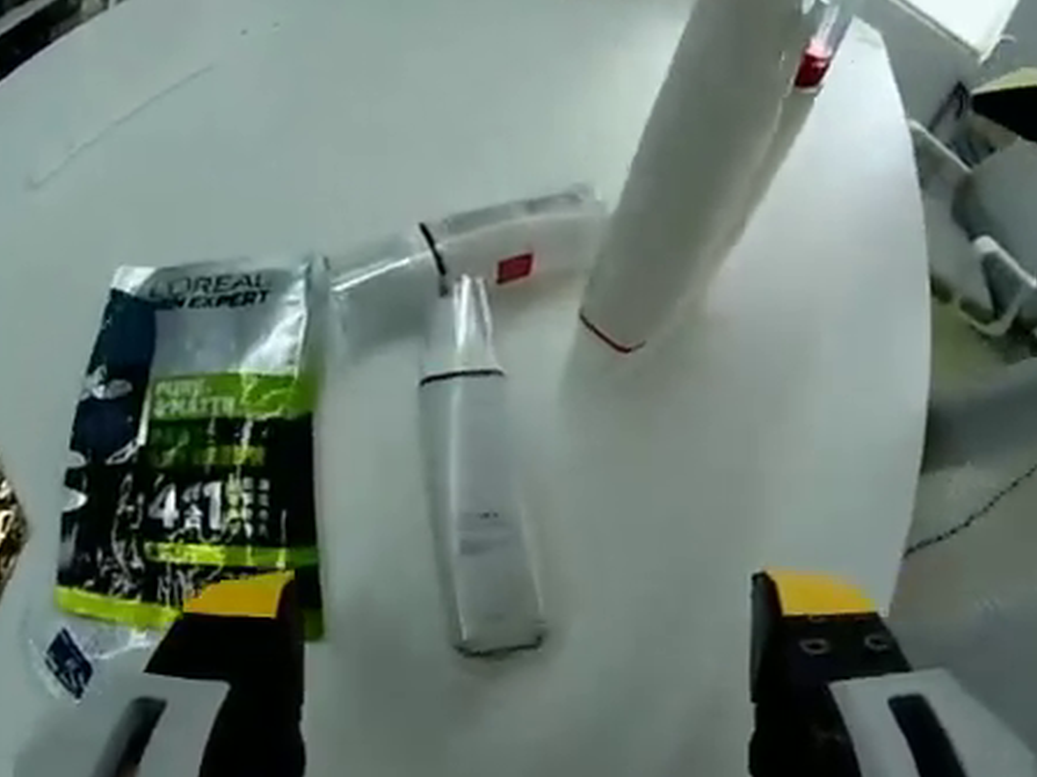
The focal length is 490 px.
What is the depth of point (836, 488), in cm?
17.7
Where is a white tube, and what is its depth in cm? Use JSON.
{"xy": [495, 606], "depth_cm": 11.7}
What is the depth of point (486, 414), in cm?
14.5
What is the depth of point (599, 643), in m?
0.138
